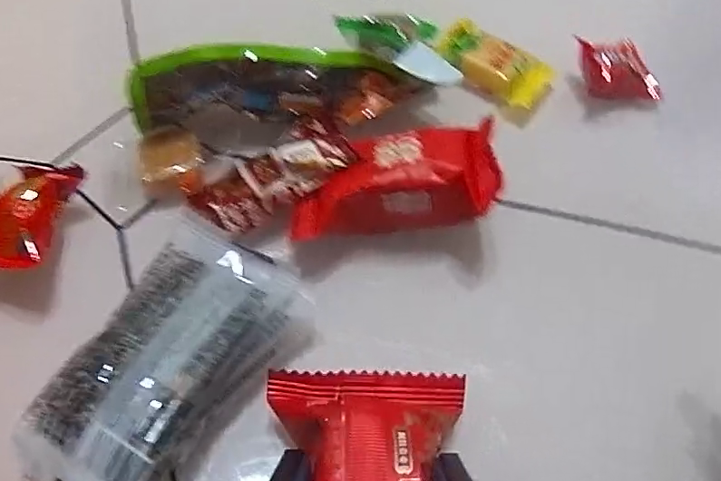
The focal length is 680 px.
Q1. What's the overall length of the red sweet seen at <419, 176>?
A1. 0.059 metres

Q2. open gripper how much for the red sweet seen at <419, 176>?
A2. 0.029 metres

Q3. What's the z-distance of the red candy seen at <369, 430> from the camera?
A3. 0.150 metres

